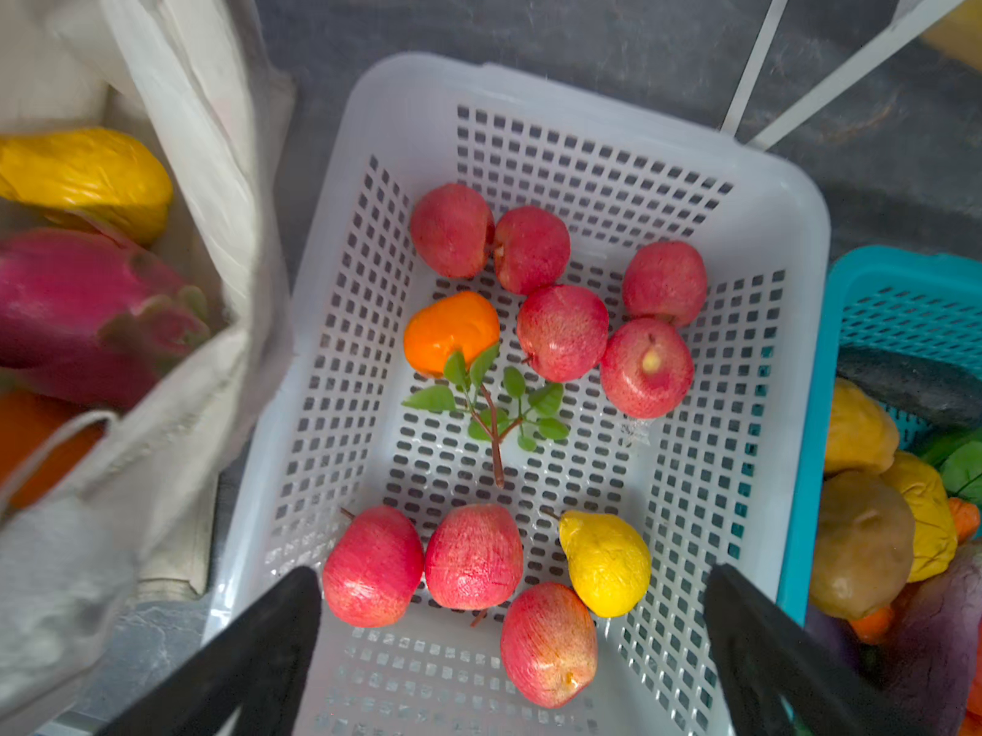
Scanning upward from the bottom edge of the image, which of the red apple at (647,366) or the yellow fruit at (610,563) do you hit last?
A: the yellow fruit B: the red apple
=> B
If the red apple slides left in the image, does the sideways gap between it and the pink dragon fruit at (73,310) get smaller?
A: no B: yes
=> B
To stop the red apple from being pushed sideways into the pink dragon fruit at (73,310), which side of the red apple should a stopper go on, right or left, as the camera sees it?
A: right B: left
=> B
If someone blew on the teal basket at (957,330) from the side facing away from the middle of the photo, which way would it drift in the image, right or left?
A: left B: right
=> A
